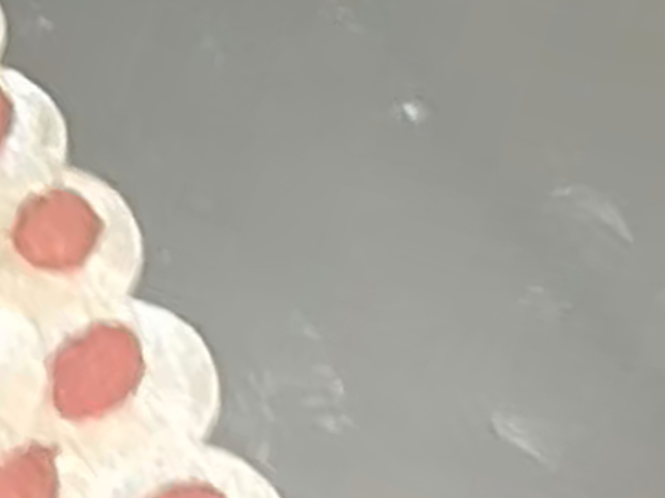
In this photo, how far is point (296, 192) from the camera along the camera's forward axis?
26.07 inches

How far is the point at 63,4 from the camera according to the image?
0.70 m

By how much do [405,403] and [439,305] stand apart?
0.05 meters

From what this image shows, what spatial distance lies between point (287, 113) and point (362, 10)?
7.3 cm

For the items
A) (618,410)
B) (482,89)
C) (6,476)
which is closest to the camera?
(6,476)

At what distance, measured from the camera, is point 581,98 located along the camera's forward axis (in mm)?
697

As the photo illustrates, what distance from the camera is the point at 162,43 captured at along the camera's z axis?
0.70 meters

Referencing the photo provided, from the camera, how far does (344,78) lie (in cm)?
70.1

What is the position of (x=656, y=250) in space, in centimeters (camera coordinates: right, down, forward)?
(14.5, 0.1, 66.0)

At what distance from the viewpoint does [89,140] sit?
0.66m

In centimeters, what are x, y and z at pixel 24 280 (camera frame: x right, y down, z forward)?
(-13.3, 1.3, 60.9)

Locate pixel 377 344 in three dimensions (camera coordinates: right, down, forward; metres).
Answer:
(0.020, 0.042, 0.625)

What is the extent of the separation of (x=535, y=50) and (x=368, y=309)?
0.549 ft

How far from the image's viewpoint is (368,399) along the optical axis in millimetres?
612

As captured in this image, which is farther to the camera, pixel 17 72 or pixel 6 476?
pixel 17 72

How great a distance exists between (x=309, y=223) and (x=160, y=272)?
7.4cm

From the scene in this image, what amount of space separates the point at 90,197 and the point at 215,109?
8.2cm

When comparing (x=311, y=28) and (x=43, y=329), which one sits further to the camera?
(x=311, y=28)

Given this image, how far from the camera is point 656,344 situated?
2.104 feet

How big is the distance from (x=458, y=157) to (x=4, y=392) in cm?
24.1

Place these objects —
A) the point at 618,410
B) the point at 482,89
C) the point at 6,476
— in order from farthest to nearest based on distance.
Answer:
the point at 482,89 → the point at 618,410 → the point at 6,476

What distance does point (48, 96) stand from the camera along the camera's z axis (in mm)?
665
